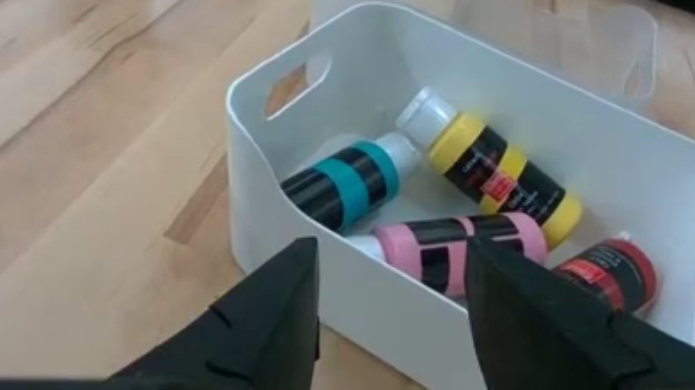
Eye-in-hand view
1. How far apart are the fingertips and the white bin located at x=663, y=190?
around 20.6 centimetres
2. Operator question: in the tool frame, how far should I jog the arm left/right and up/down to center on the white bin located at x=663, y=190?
right 13.7 centimetres, then down 4.8 centimetres
